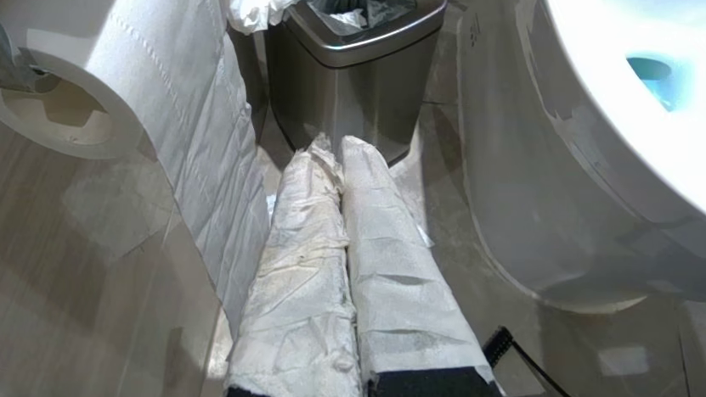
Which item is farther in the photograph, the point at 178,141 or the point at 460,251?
the point at 460,251

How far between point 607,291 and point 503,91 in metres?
0.27

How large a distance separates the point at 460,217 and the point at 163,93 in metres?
0.70

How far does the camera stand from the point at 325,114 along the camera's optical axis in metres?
0.73

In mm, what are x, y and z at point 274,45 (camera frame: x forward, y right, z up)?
(713, -104, 201)

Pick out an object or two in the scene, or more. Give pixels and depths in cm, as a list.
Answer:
- toilet roll [136, 30]: 18.7 cm

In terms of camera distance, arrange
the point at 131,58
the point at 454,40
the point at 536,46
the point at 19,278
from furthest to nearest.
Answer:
the point at 454,40, the point at 536,46, the point at 19,278, the point at 131,58

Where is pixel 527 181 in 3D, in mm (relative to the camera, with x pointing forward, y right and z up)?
(678, 201, 19)

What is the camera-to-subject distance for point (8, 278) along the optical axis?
28.2 centimetres

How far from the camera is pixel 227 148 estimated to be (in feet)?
1.01

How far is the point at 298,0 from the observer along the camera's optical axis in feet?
2.09

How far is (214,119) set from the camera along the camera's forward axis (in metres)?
0.28

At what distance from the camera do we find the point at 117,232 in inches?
16.27

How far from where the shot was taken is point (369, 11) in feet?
2.56

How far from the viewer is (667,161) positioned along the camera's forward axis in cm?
40.9

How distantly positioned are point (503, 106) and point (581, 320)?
30.5 cm

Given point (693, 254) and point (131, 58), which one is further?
point (693, 254)

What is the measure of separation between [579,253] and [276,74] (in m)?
0.44
